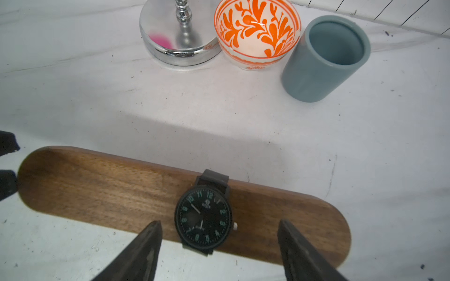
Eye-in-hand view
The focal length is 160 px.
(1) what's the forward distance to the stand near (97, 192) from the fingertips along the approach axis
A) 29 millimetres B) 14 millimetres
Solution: A)
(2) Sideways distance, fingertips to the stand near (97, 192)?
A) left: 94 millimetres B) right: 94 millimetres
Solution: A)
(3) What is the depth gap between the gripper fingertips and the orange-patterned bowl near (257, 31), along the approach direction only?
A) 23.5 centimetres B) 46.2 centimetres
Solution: A)
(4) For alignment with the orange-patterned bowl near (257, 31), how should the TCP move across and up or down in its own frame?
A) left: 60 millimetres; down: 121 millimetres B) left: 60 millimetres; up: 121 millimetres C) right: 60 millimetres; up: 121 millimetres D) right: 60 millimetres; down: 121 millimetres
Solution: C)
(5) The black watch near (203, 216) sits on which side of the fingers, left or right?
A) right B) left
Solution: B)
